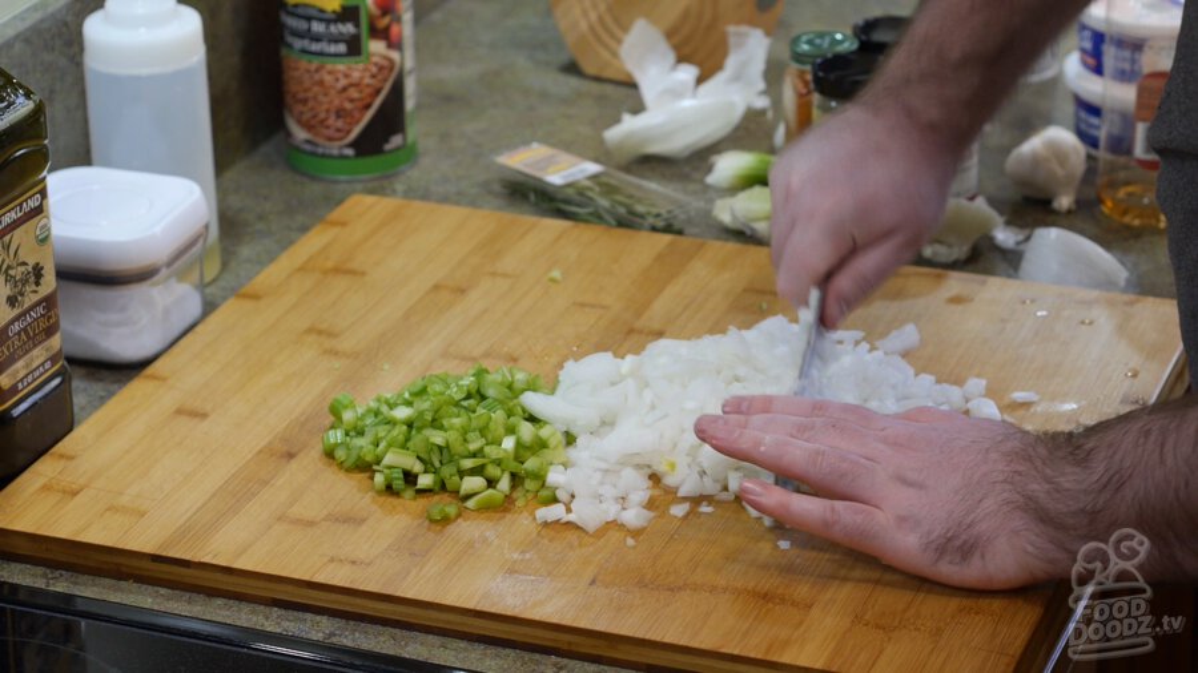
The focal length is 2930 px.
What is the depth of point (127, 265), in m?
1.832
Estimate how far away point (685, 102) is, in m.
2.236
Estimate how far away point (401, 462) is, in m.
1.718
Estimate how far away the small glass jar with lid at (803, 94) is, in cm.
208.7
